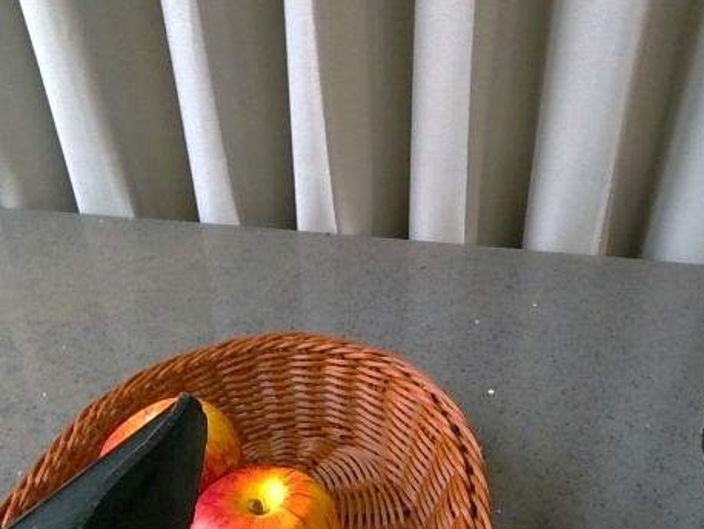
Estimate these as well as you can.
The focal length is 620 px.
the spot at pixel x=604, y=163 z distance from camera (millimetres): 593
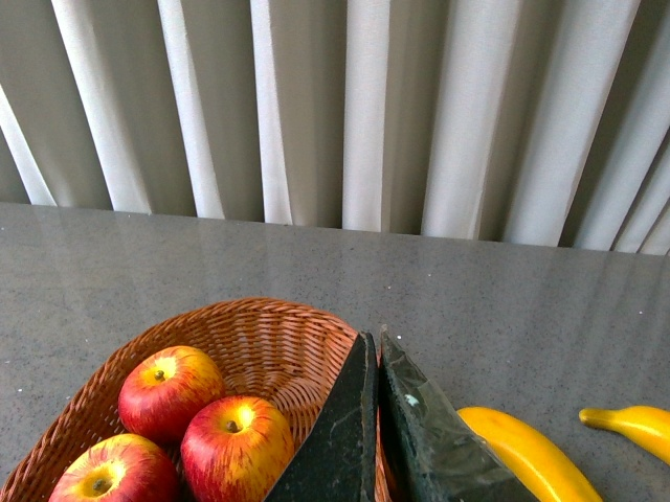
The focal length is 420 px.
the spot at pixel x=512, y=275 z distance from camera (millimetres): 574
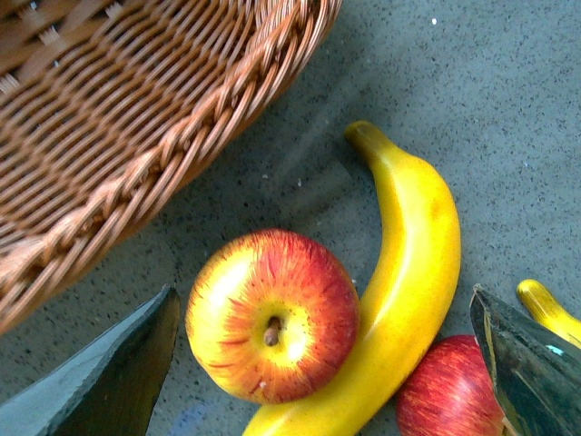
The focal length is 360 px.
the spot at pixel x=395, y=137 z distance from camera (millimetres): 229
